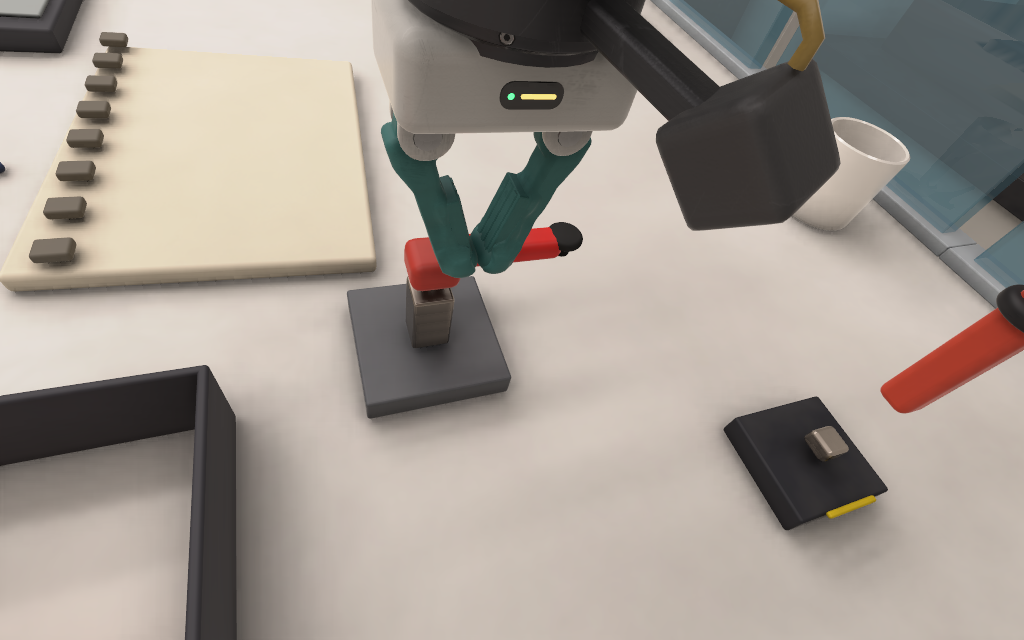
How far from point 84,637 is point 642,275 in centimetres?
40.2

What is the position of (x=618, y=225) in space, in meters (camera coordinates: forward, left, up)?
(0.456, -0.099, 0.088)

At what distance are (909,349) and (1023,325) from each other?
26.3 cm

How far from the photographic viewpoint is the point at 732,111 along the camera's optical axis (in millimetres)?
84

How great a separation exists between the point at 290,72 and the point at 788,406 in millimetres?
535

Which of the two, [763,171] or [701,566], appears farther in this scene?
[701,566]

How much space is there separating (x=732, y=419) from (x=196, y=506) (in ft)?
1.042

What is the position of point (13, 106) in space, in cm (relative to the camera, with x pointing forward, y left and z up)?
(40.5, 41.4, 17.7)

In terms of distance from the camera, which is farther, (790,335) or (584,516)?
(790,335)

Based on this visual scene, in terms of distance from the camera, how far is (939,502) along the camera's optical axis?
0.331 metres

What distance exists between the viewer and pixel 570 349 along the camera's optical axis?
0.354 metres

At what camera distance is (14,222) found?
33.4 cm

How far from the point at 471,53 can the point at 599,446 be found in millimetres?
248

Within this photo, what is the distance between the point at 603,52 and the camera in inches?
4.39

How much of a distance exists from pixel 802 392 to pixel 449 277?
28.6 cm

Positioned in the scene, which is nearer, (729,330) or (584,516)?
(584,516)

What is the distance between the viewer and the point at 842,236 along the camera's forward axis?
514 millimetres

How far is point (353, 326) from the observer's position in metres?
0.311

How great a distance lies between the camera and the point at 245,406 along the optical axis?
0.284m

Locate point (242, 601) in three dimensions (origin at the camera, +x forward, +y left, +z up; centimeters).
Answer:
(22.7, 12.5, -13.1)

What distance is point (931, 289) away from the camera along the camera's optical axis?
48.4cm

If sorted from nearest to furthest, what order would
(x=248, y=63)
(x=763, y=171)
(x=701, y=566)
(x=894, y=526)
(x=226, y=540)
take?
(x=763, y=171)
(x=226, y=540)
(x=701, y=566)
(x=894, y=526)
(x=248, y=63)

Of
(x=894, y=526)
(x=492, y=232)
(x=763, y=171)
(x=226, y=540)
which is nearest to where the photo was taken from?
(x=763, y=171)
